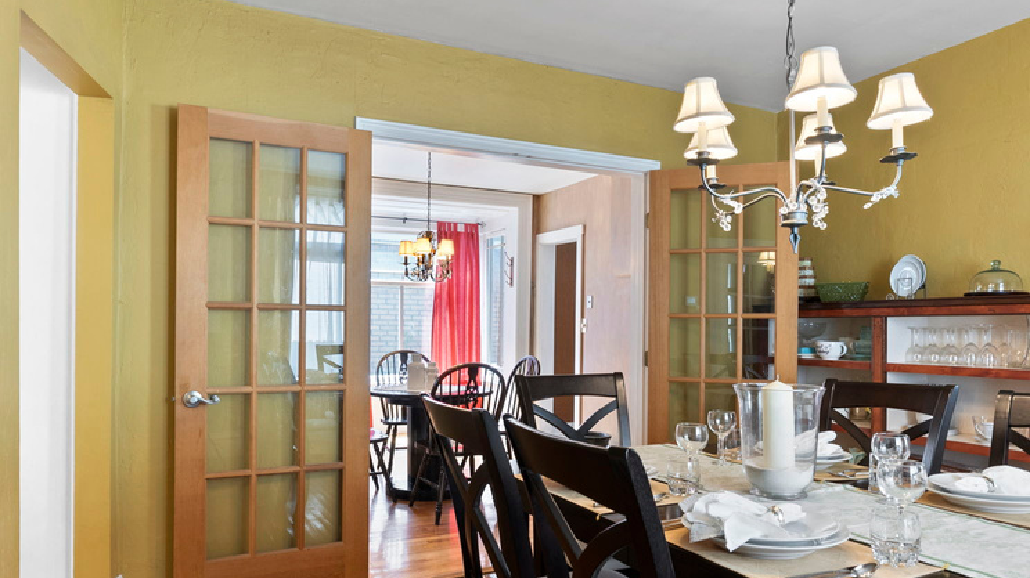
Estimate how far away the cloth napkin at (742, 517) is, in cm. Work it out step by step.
Edges: (683, 500), (795, 521)
Actual size ≈ 21.9 cm
Size in the image = √((795 - 683)² + (521 - 500)²) = 114 px
Focal length ≈ 710 px
Distance = focal length × actual size / size in the image = 710 × 21.9 / 114 = 136.4 cm
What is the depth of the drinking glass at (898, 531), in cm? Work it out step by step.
Edges: (895, 504), (895, 567)
Actual size ≈ 11.1 cm
Size in the image = 567 - 504 = 63 px
Distance = focal length × actual size / size in the image = 710 × 11.1 / 63 = 125.1 cm
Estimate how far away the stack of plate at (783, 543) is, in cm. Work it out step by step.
Edges: (731, 552), (849, 532)
Actual size ≈ 21.3 cm
Size in the image = √((849 - 731)² + (552 - 532)²) = 120 px
Distance = focal length × actual size / size in the image = 710 × 21.3 / 120 = 126.0 cm
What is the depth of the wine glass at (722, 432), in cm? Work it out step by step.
Edges: (721, 409), (721, 461)
Actual size ≈ 14.4 cm
Size in the image = 461 - 409 = 52 px
Distance = focal length × actual size / size in the image = 710 × 14.4 / 52 = 196.6 cm
